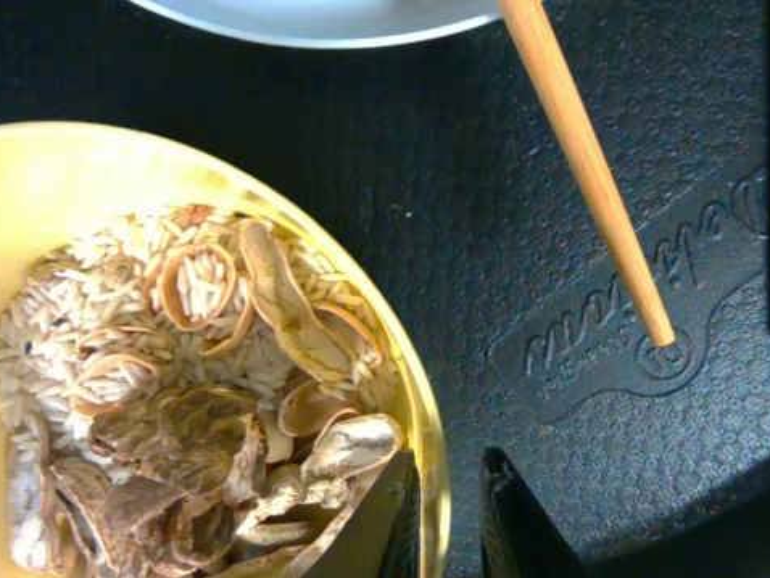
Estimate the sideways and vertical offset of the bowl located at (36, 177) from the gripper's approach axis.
Aligning the claw with the bowl located at (36, 177) in the end effector's frame takes 8.4 cm left and 4.7 cm up.

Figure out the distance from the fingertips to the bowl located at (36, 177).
The fingertips are 10.1 cm from the bowl located at (36, 177).

